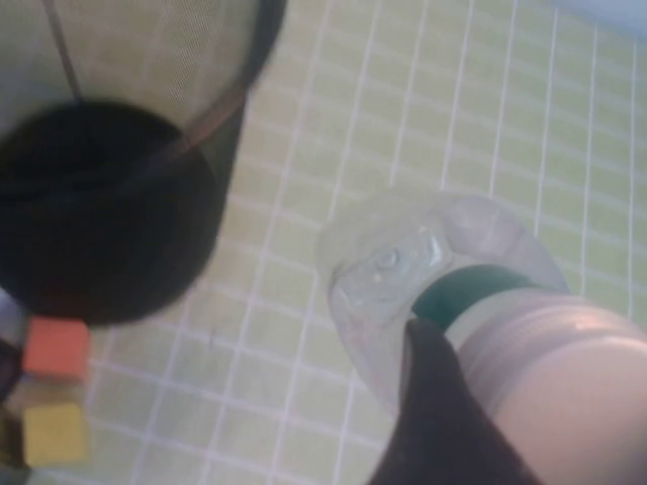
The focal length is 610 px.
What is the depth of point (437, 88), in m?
0.65
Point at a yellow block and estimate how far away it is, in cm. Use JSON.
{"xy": [57, 434], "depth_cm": 42.7}
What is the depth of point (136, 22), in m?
0.60
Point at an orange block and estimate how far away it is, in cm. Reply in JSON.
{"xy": [57, 348], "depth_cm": 44.8}
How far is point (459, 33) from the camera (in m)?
0.69
